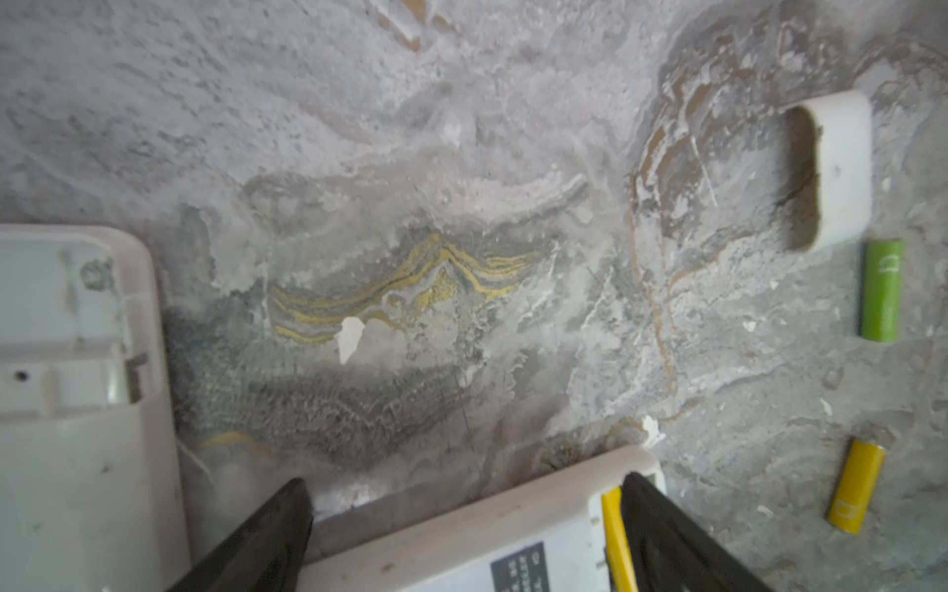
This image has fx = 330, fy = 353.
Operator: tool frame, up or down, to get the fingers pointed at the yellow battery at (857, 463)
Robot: Down
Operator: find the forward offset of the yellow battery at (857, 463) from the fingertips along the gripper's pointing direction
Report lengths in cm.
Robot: ~4.9 centimeters
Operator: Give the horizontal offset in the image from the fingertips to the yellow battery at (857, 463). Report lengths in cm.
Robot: Right: 19.4 centimeters
